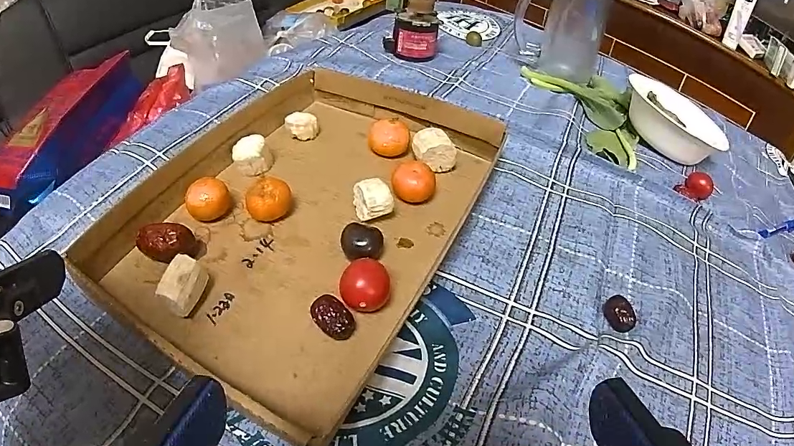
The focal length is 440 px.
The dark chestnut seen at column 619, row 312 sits 27.4 cm from the camera.
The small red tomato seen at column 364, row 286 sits 25.0 cm from the camera.
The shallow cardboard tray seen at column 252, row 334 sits 24.2 cm from the camera.
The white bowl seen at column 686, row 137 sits 40.3 cm from the camera.
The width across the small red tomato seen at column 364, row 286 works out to 2.9 cm.
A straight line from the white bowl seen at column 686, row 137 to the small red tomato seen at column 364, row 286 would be 39.4 cm long.
